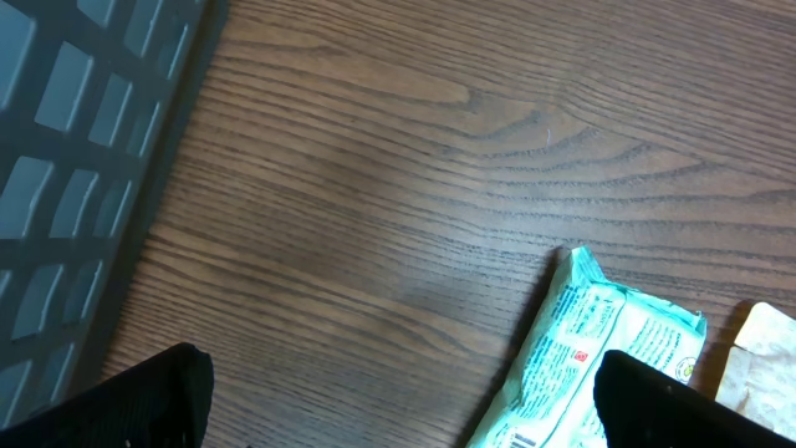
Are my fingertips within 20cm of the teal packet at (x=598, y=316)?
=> yep
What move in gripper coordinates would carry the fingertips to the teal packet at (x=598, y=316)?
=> right: 9.1cm, down: 4.6cm, forward: 7.6cm
